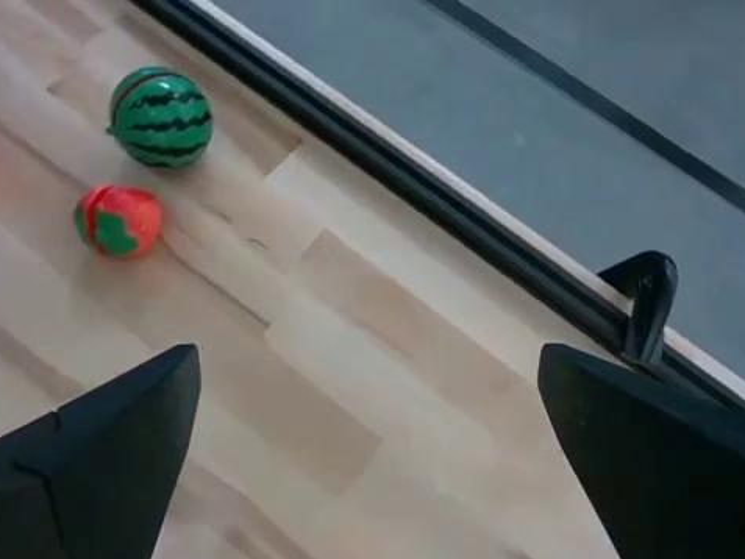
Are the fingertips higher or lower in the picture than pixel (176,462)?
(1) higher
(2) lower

(1)

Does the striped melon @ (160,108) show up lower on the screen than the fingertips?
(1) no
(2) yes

(1)

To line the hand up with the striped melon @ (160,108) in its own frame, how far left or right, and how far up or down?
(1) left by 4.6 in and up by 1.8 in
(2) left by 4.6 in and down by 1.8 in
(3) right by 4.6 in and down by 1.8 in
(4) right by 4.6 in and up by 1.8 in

(1)

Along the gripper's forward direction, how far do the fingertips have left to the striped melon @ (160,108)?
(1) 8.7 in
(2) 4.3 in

(1)

